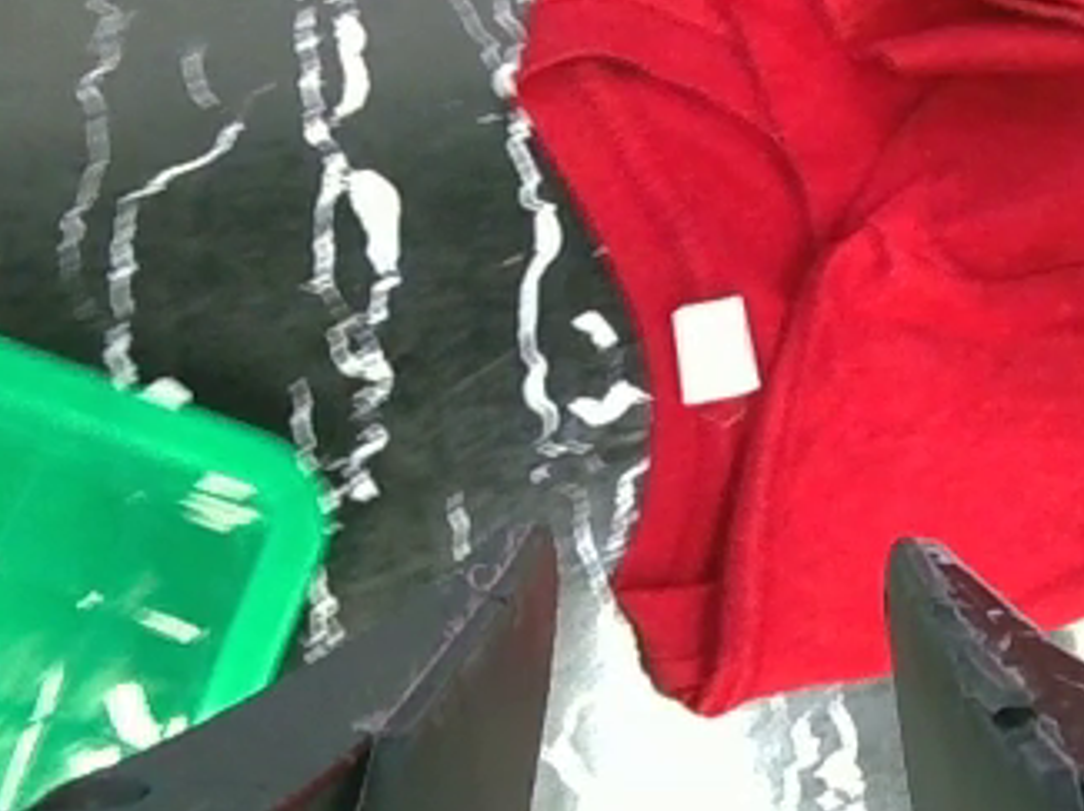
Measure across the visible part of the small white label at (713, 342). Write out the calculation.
Actual span ≈ 2.6 cm
Edges: (707, 303), (722, 398)
Apparent span = √((722 − 707)² + (398 − 303)²) = 96 px
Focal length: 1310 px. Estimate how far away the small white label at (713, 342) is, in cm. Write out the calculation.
Distance from the camera = focal length × actual span / apparent span = 1310 × 2.6 / 96 = 35.5 cm
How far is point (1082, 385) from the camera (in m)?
0.375
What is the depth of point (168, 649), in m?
0.313
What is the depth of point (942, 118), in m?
0.370
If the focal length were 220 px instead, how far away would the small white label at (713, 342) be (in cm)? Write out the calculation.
Distance from the camera = focal length × actual span / apparent span = 220 × 2.6 / 96 = 6.0 cm
